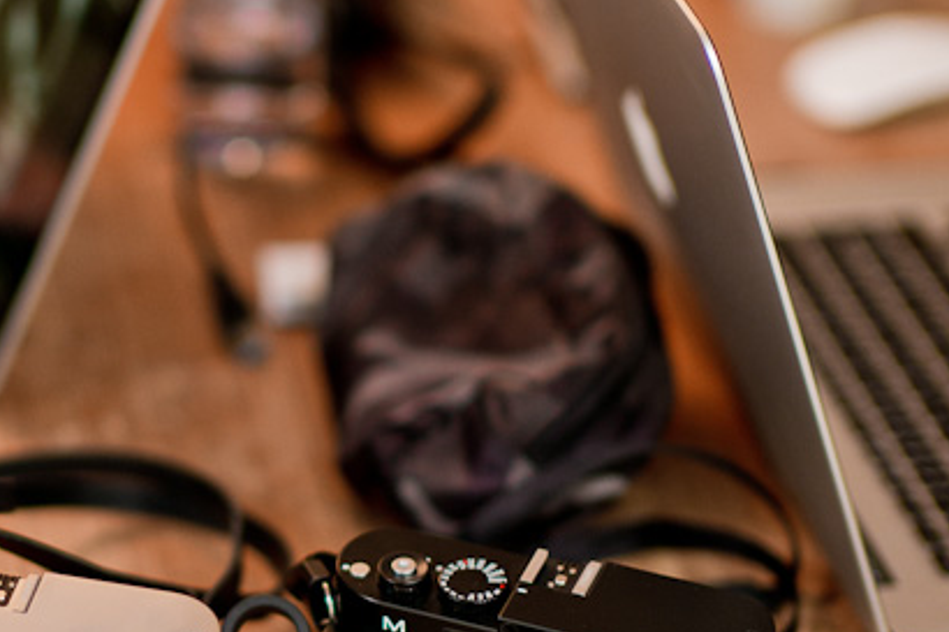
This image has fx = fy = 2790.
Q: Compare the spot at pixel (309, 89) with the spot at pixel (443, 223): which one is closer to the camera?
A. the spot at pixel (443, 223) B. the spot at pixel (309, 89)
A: A
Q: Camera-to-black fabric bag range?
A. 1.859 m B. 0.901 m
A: B
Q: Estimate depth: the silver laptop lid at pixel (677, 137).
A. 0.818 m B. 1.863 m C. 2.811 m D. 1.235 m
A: A
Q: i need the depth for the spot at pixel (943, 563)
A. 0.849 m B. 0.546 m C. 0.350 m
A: A
